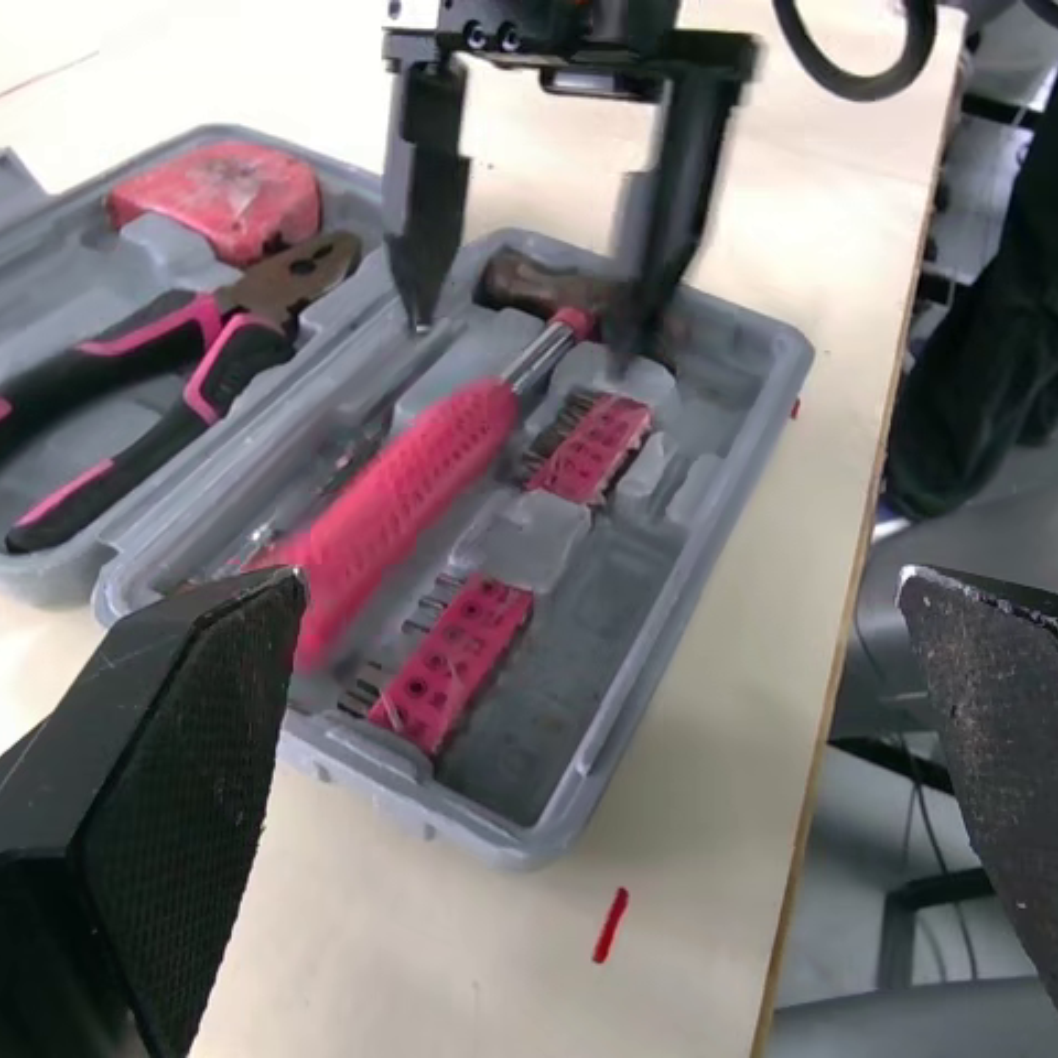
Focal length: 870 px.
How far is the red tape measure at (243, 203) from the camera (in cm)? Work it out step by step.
Real span ≈ 6.4 cm
Edges: (141, 171), (318, 227)
Span in pixels = √((318 - 141)² + (227 - 171)²) = 186 px
Distance = focal length × real span / span in pixels = 870 × 6.4 / 186 = 29.9 cm
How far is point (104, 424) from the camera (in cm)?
23.0
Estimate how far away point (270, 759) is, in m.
0.090
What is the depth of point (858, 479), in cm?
27.6
